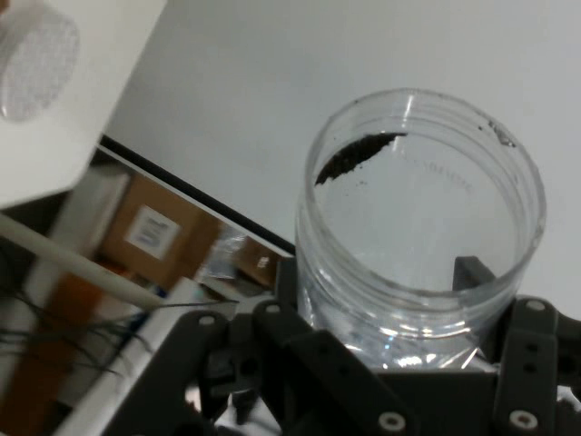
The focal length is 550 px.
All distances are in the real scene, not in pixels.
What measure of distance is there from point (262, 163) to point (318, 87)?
18.7 cm

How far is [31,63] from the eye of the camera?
290mm

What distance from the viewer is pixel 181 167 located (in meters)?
1.131

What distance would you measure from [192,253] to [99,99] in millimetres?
665

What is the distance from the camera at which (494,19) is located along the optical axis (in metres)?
0.932

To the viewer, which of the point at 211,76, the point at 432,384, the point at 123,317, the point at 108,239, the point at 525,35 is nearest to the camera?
the point at 432,384

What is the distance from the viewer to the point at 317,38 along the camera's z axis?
0.998 m

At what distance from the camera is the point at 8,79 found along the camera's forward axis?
0.280m

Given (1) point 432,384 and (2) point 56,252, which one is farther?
(2) point 56,252

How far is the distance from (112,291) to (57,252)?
13.6 centimetres

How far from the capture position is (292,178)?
43.13 inches

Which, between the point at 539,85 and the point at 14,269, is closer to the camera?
the point at 539,85

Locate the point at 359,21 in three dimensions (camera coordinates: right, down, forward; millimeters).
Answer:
(121, -345, 973)

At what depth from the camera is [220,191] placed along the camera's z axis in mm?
1135

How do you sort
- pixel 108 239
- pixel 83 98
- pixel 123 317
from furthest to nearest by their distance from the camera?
pixel 108 239 → pixel 123 317 → pixel 83 98

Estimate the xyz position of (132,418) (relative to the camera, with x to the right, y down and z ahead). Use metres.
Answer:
(-0.029, 0.036, 0.100)

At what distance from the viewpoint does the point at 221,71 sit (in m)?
1.055

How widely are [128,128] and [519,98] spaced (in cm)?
74.5

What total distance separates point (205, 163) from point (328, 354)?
1.035 m

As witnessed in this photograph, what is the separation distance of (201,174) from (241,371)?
3.325 ft

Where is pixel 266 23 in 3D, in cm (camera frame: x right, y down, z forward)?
(-4.5, -35.5, 100.9)

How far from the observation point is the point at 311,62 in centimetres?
101.4

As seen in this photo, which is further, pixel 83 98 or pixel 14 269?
pixel 14 269
